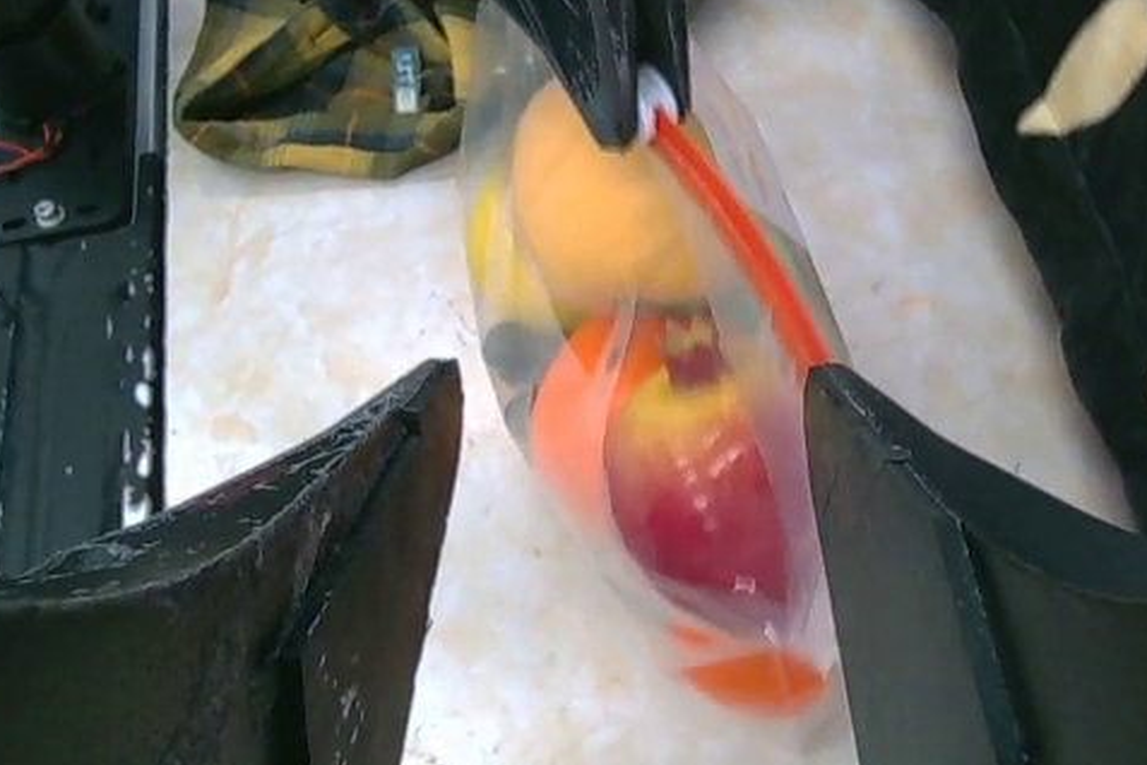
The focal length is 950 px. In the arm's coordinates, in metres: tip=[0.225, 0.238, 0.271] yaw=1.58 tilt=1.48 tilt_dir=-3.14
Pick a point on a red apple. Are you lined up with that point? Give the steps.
Red apple: at (688, 482)
Going straight down, the gripper lands at: (624, 558)
Error right in the image ≈ 0.014 m
Error up in the image ≈ 0.013 m
Image right, in the arm's axes = (cos(yaw), sin(yaw)) = (cos(1.58), sin(1.58)) = (-0.009, 1.000)
Image up, in the arm's axes = (-sin(yaw), cos(yaw)) = (-1.000, -0.009)
Move = error right × image right + error up × image up = 0.014 × (-0.009, 1.000) + 0.013 × (-1.000, -0.009) = (-0.013, 0.014) m
Target = tip + move = (0.225, 0.238) + (-0.013, 0.014) = (0.212, 0.252) m
Length of the move = √((-0.013)² + 0.014²) = 0.019 m
Lined up (within 0.02 m)? 0.019 < 0.02, so yes
